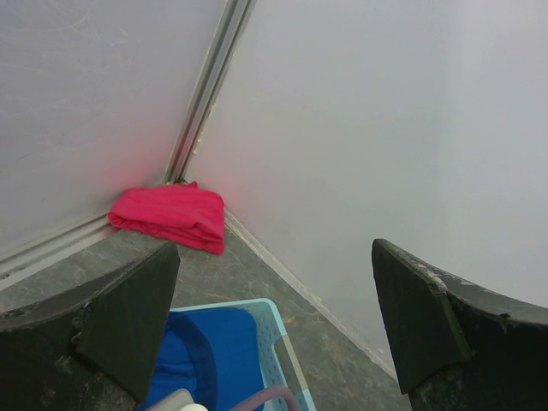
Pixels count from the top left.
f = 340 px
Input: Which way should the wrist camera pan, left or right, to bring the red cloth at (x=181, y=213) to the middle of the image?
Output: Left
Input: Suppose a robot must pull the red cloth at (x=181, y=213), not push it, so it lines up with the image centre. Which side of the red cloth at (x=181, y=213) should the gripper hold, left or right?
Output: Right
